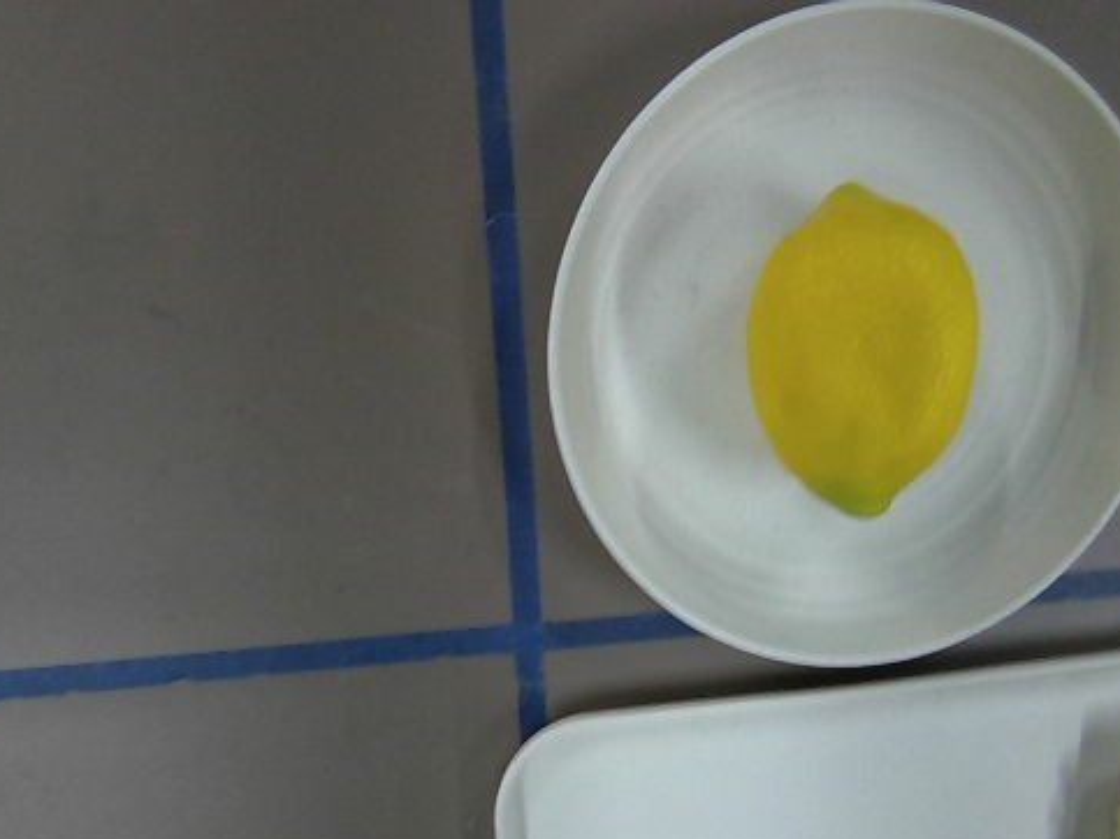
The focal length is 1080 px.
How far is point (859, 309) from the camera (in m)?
0.30
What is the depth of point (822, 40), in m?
0.32
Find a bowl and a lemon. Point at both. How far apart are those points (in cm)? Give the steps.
Bowl: at (933, 105), depth ≈ 33.7 cm
Lemon: at (861, 341), depth ≈ 29.7 cm
Difference across the image ≈ 9.0 cm
Depth difference = 33.7 - 29.7 = 4.0 cm
Total distance = √(difference across the image² + depth difference²) = √(9.0² + 4.0²) = 9.8 cm
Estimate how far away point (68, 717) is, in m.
0.36
